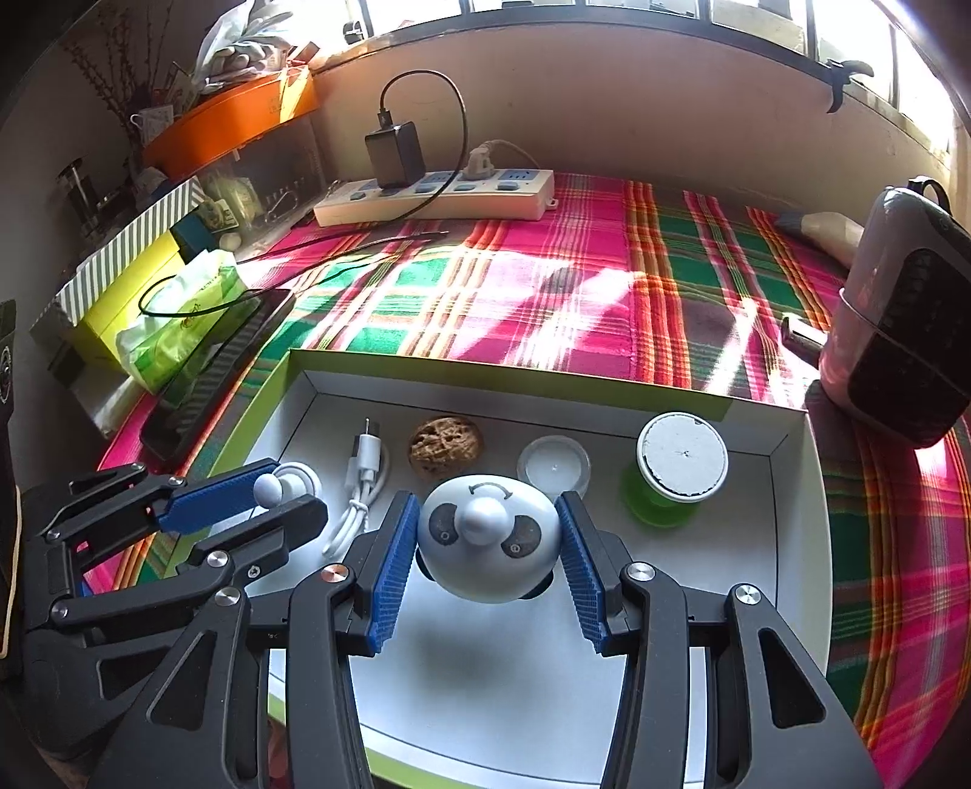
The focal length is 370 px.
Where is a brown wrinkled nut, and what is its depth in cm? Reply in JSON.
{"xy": [446, 445], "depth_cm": 13.6}
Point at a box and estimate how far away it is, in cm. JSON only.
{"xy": [466, 683], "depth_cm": 10.4}
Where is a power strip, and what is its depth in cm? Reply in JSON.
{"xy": [514, 193], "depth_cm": 27.4}
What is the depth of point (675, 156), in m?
0.315
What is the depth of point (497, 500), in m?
0.106
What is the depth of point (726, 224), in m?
0.268
